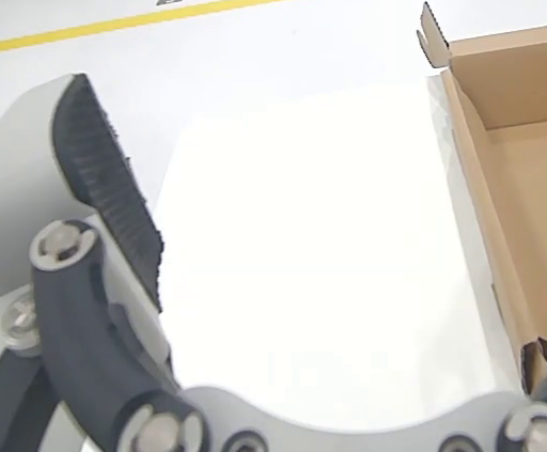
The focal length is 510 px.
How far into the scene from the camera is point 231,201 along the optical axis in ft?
1.375

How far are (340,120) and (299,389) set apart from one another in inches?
8.65

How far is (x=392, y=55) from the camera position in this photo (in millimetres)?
1567

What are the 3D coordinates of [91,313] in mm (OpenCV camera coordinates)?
(-26, 12, 83)

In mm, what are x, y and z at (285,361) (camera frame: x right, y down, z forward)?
(8, 79, 330)

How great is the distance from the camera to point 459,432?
0.218 feet

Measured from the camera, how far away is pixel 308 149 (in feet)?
1.404

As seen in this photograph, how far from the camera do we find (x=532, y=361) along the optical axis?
0.760ft

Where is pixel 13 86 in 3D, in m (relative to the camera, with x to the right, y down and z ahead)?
(-0.999, -0.531, 2.019)

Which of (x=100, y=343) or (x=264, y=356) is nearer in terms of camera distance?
(x=100, y=343)

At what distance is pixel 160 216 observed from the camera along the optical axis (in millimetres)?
433

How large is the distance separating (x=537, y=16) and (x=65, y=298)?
1.793m

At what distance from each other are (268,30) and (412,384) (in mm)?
1722

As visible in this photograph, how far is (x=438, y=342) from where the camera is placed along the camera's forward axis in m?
0.311

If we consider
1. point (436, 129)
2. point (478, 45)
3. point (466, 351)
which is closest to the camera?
point (466, 351)

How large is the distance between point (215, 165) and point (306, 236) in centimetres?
11.7

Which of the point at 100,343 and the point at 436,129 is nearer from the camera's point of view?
the point at 100,343

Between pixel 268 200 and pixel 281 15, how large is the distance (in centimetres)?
164.8

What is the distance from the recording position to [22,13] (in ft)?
8.010

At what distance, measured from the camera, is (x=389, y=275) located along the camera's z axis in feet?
1.133

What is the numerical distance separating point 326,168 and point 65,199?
1.085ft

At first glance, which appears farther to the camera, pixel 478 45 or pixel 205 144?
pixel 205 144

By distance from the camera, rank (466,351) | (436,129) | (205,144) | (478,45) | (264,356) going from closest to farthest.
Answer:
(466,351) → (264,356) → (478,45) → (436,129) → (205,144)
